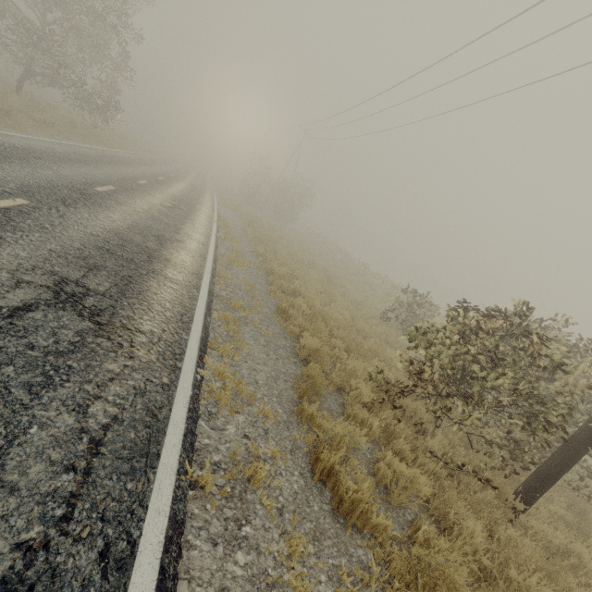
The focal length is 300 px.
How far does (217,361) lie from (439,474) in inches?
166

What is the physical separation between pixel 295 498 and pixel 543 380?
651cm

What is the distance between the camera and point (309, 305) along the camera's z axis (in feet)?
30.3

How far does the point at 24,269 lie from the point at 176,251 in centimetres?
399

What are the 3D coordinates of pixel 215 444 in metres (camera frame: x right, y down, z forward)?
(-0.88, 1.62, 3.22)

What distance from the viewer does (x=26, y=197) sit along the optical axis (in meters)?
5.78

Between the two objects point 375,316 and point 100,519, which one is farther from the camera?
point 375,316

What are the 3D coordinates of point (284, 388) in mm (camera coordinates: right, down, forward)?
(-194, 1557, 4957)

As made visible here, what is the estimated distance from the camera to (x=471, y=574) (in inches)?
138

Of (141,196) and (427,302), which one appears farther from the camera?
(427,302)

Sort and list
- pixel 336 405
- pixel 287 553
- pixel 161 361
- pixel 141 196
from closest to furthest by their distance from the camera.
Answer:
pixel 287 553 → pixel 161 361 → pixel 336 405 → pixel 141 196

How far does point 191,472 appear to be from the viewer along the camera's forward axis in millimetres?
2758

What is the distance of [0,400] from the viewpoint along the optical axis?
232 cm

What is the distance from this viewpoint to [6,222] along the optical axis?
4.59m

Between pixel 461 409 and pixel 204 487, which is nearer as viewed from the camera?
pixel 204 487

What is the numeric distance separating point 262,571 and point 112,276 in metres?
4.50

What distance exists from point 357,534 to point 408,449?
202 centimetres

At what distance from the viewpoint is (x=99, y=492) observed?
2154 millimetres

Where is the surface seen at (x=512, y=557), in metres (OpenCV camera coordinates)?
(2.63, 3.17, 3.59)

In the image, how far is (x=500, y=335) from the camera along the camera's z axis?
561 centimetres

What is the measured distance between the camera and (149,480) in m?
2.42

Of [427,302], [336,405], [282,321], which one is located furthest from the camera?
[427,302]
